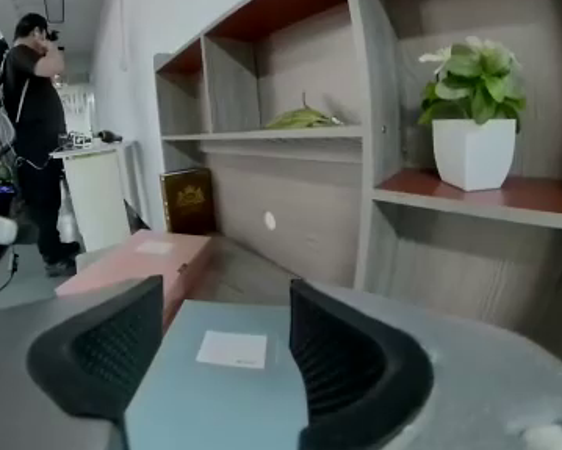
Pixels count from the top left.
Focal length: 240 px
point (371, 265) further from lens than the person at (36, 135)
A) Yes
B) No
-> B
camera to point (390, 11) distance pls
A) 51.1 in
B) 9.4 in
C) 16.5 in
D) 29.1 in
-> B
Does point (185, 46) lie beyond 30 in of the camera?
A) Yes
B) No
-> B
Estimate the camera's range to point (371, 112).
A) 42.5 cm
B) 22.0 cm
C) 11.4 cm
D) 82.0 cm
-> B
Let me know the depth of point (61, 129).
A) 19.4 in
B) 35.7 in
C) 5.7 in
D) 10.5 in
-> B
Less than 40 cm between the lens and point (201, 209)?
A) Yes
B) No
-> B
